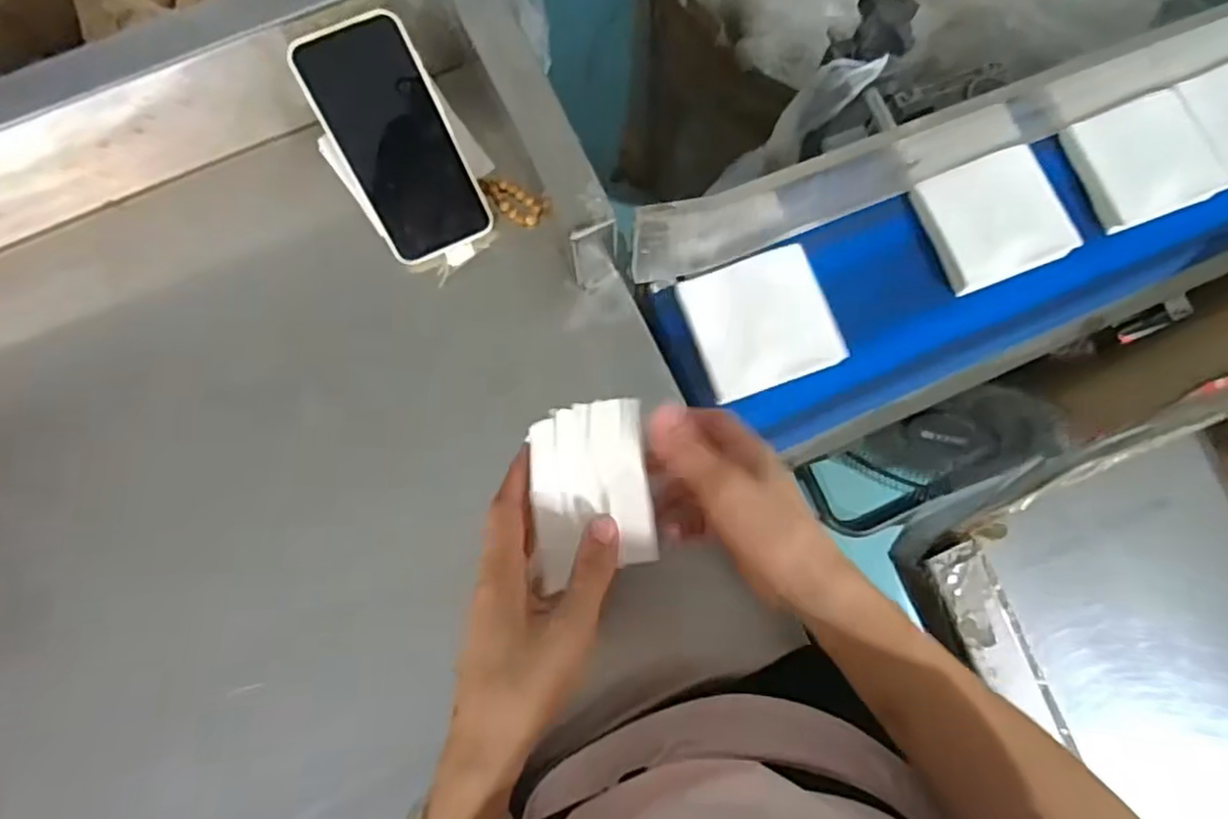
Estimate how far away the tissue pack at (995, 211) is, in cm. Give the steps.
Edge pixels: (933, 246), (1055, 190)
Real size parallel to the image plane ~ 10.3 cm
Size in the image = sqrt((1055 - 933)**2 + (246 - 190)**2) = 134 px
Focal length ~ 690 px
Distance = focal length * real size / size in the image = 690 * 10.3 / 134 = 53.0 cm
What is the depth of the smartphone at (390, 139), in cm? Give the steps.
Edge pixels: (340, 23), (455, 267)
Real size parallel to the image plane ~ 18.5 cm
Size in the image = sqrt((455 - 340)**2 + (267 - 23)**2) = 270 px
Distance = focal length * real size / size in the image = 690 * 18.5 / 270 = 47.3 cm
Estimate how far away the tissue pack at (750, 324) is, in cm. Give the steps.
Edge pixels: (696, 347), (826, 299)
Real size parallel to the image plane ~ 10.1 cm
Size in the image = sqrt((826 - 696)**2 + (347 - 299)**2) = 139 px
Distance = focal length * real size / size in the image = 690 * 10.1 / 139 = 50.1 cm
